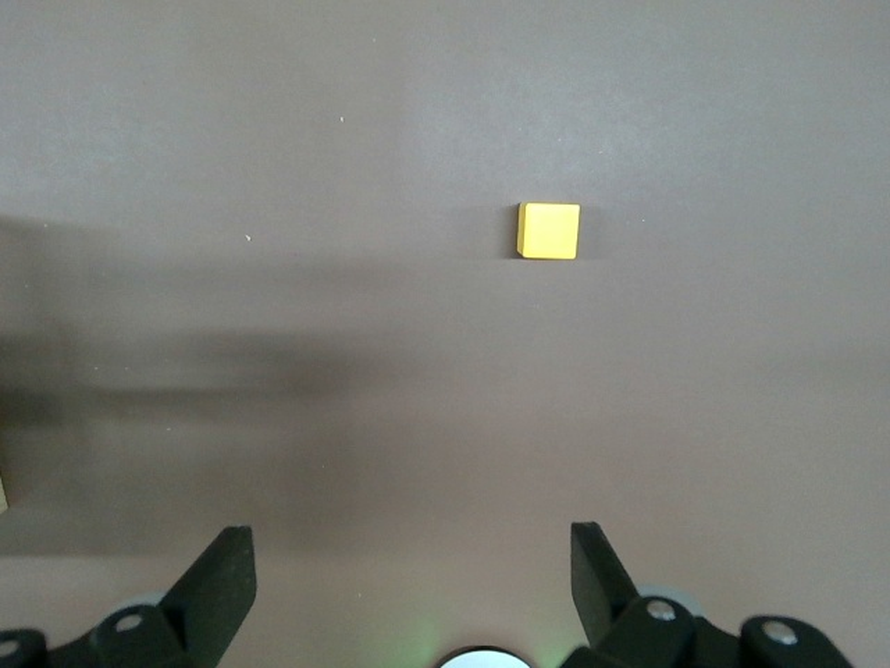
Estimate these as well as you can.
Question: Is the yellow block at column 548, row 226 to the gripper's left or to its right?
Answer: right

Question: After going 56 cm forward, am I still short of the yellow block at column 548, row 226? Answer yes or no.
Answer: no

